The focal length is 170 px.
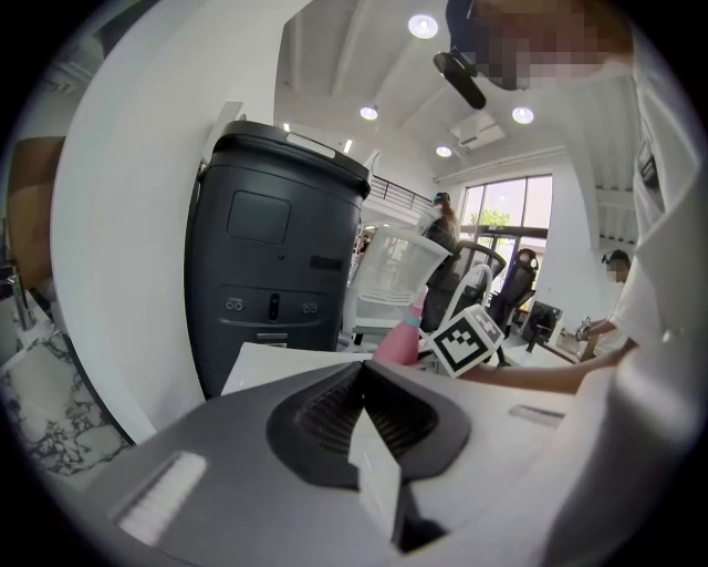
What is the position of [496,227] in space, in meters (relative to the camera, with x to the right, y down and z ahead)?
(4.319, -1.690, 4.176)

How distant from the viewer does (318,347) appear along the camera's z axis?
1.969ft

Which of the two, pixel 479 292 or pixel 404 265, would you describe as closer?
pixel 404 265

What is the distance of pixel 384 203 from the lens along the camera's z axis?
567.8 cm

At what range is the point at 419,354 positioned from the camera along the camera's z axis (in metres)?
0.275

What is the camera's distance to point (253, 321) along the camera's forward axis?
0.445 metres

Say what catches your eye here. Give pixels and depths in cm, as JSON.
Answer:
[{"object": "bottle", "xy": [401, 339], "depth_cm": 26.5}, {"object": "dark grey bin", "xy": [272, 249], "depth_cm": 42.6}]

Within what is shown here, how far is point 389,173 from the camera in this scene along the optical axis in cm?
530.6

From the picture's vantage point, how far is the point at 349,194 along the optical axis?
0.509 metres

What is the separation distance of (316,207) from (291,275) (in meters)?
0.214

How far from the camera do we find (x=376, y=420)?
0.086m

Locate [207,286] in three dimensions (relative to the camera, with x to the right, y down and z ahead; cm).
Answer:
(-41.5, 1.3, 36.8)

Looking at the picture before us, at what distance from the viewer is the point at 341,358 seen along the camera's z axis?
39.6cm

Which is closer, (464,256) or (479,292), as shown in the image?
(464,256)

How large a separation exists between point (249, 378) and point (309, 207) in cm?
44.8

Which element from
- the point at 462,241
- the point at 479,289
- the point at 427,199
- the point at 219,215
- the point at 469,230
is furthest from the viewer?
the point at 427,199

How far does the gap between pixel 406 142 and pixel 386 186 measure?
6.103 ft

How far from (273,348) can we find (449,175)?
7.207 meters
